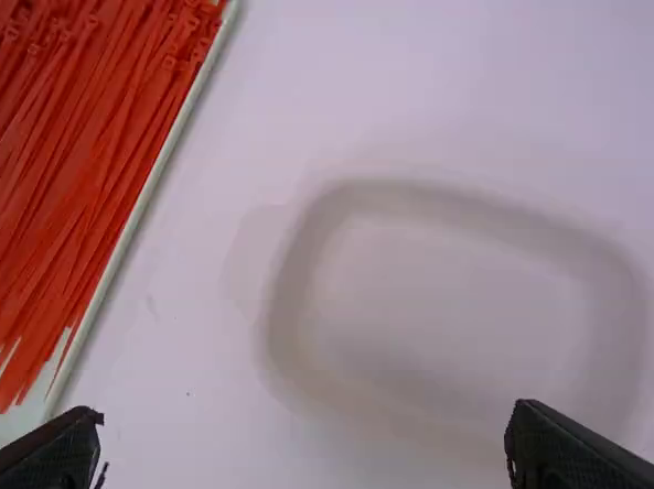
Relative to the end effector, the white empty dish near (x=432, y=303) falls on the right.
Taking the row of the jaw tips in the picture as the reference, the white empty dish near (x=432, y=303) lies above it.
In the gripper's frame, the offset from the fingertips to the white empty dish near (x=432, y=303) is 75 mm right, 56 mm down and 150 mm forward.
